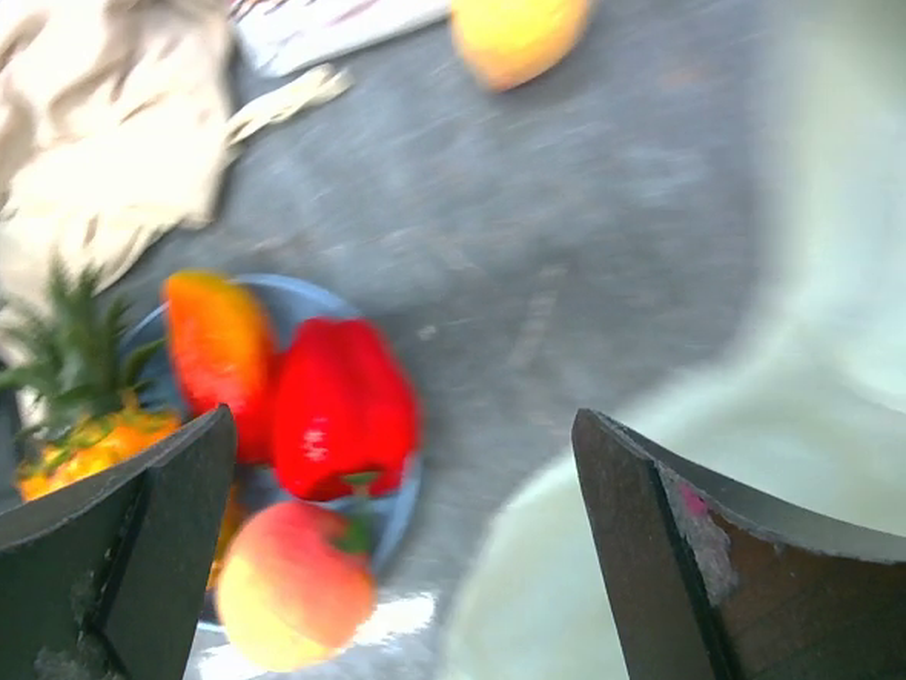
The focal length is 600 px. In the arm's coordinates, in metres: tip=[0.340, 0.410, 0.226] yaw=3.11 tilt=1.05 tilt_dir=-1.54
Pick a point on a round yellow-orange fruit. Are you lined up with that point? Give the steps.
Round yellow-orange fruit: pixel (518, 22)
Going straight down, the gripper lands at: (445, 442)
Error right in the image ≈ 0.047 m
Error up in the image ≈ 0.226 m
Image right, in the arm's axes = (cos(yaw), sin(yaw)) = (cos(3.11), sin(3.11)) = (-1.000, 0.032)
Image up, in the arm's axes = (-sin(yaw), cos(yaw)) = (-0.032, -1.000)
Move = error right × image right + error up × image up = 0.047 × (-1.000, 0.032) + 0.226 × (-0.032, -1.000) = (-0.054, -0.224) m
Goal = tip + move = (0.340, 0.410) + (-0.054, -0.224) = (0.286, 0.186) m
Distance to move = √((-0.054)² + (-0.224)²) = 0.230 m
Lined up (within 0.02 m)? 0.230 ≥ 0.02, so no
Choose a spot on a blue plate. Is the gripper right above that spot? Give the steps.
Blue plate: pixel (294, 301)
Going straight down, the gripper lands at: (445, 442)
Error right in the image ≈ -0.086 m
Error up in the image ≈ 0.081 m
Image right, in the arm's axes = (cos(yaw), sin(yaw)) = (cos(3.11), sin(3.11)) = (-1.000, 0.032)
Image up, in the arm's axes = (-sin(yaw), cos(yaw)) = (-0.032, -1.000)
Move = error right × image right + error up × image up = -0.086 × (-1.000, 0.032) + 0.081 × (-0.032, -1.000) = (0.083, -0.084) m
Goal = tip + move = (0.340, 0.410) + (0.083, -0.084) = (0.423, 0.326) m
Distance to move = √(0.083² + (-0.084)²) = 0.118 m
Lined up (within 0.02 m)? 0.118 ≥ 0.02, so no
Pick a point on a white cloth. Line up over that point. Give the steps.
White cloth: pixel (799, 416)
Going straight down, the gripper lands at: (445, 442)
Error right in the image ≈ 0.195 m
Error up in the image ≈ 0.012 m
Image right, in the arm's axes = (cos(yaw), sin(yaw)) = (cos(3.11), sin(3.11)) = (-1.000, 0.032)
Image up, in the arm's axes = (-sin(yaw), cos(yaw)) = (-0.032, -1.000)
Move = error right × image right + error up × image up = 0.195 × (-1.000, 0.032) + 0.012 × (-0.032, -1.000) = (-0.195, -0.006) m
Goal = tip + move = (0.340, 0.410) + (-0.195, -0.006) = (0.145, 0.404) m
Distance to move = √((-0.195)² + (-0.006)²) = 0.195 m
Lined up before moving (within 0.02 m)? 0.195 ≥ 0.02, so no
